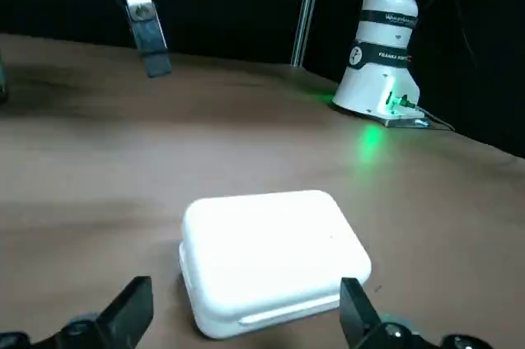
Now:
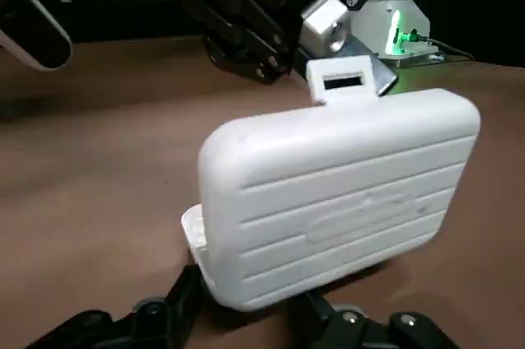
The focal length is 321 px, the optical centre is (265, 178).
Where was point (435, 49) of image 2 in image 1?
[421, 115]
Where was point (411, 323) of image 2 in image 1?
on the gripper
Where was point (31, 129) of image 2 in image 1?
[40, 130]
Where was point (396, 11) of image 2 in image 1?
[391, 77]
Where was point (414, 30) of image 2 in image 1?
[405, 96]
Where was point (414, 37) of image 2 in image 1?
[404, 102]
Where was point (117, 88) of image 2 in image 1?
[125, 101]
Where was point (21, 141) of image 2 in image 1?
[29, 141]
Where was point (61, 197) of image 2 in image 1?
[66, 204]
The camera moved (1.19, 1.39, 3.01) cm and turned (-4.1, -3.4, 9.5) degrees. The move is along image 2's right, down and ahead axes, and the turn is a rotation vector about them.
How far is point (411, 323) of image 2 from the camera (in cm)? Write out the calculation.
In image 1: it moves with the camera, so can't triangulate
Depth by eye: about 9.7 cm
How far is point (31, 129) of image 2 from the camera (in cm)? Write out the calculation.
In image 1: (40, 130)
Lens distortion: small
With the camera's turn undone = (40, 130) rotated by (4.1, 3.4, -9.5) degrees = (59, 144)
Shift in x = 59 - 31 = 28 px
Pixels from centre = 59 - 265 = -206 px
Depth = (focal length * move right - pixels from centre * move ahead) / shift = (321 * 1.19 - (-206) * 3.01) / 28 = (381.99 - (-620.06)) / 28 = 1002.05 / 28 = 35.8 cm
